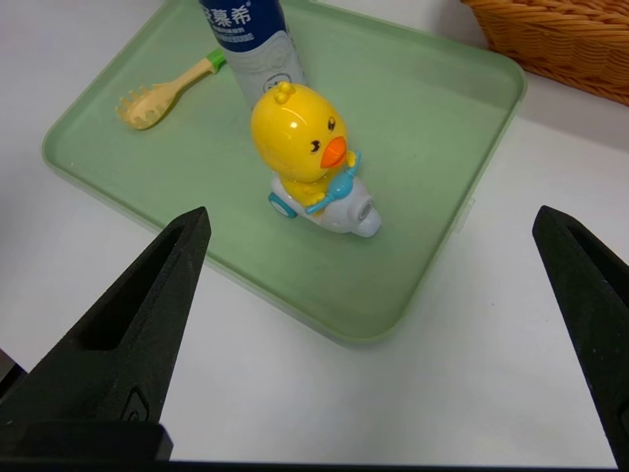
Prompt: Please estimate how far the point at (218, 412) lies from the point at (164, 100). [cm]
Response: 28.1 cm

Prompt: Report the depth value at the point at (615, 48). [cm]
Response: 25.7 cm

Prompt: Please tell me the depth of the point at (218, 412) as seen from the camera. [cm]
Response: 29.2 cm

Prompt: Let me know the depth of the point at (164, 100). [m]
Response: 0.403 m

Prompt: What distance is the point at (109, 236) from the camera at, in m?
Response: 0.370 m

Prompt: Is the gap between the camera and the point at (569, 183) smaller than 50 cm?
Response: yep

